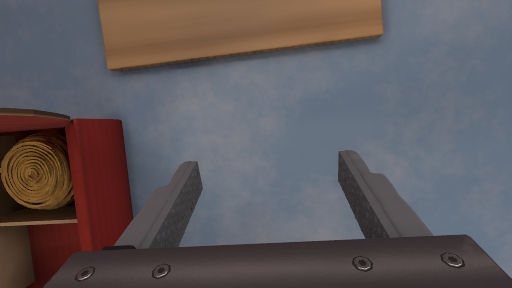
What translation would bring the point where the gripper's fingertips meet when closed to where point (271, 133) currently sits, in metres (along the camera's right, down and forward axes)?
(0.007, -0.026, 0.080)

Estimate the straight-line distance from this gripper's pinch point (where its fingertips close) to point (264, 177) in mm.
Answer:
85

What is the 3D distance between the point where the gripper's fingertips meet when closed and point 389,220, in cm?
7.8

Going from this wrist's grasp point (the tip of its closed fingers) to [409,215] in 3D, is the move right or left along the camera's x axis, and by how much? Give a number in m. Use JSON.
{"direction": "right", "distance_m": 0.049}

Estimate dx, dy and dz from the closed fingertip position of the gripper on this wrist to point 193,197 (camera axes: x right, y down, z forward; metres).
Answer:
(-0.042, 0.014, -0.013)

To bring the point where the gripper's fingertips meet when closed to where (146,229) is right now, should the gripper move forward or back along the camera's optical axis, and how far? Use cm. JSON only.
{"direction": "back", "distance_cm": 5.8}

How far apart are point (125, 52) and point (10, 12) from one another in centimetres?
12.3

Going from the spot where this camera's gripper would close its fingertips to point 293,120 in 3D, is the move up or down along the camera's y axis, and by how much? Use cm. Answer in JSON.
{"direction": "up", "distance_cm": 3.7}

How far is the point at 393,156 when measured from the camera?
0.237 meters

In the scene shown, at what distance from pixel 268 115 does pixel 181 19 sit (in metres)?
0.111

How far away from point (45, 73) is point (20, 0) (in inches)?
2.75

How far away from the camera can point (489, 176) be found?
233 millimetres

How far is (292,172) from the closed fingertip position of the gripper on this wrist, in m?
0.086

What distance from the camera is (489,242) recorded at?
9.34 inches

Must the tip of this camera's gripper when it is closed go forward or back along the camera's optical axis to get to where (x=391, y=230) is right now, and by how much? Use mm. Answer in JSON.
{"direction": "back", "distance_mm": 70}

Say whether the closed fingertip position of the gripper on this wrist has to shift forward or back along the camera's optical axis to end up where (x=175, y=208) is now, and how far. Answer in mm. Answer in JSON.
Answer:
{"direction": "back", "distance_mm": 40}

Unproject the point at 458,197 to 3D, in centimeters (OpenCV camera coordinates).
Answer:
(17.8, 4.7, 23.6)

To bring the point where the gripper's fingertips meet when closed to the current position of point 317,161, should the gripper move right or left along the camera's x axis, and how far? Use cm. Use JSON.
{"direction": "right", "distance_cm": 4.8}

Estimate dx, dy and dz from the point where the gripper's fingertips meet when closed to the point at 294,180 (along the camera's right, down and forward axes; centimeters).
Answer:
(2.8, 1.7, 8.2)

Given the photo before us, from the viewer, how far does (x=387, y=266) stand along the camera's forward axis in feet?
0.209
